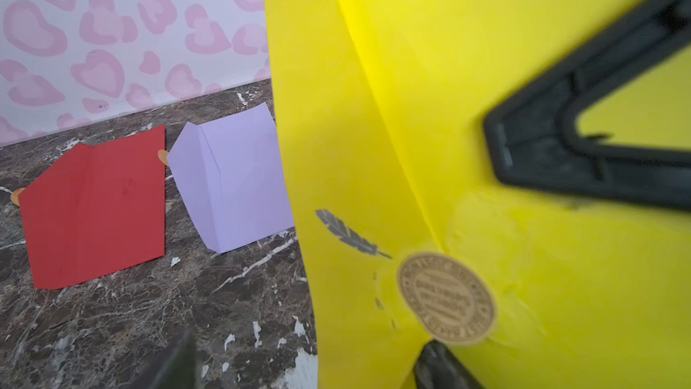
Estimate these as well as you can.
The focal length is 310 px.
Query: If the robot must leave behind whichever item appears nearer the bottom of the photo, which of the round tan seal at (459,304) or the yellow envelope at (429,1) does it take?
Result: the yellow envelope
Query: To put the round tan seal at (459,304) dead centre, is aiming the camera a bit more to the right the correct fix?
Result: yes
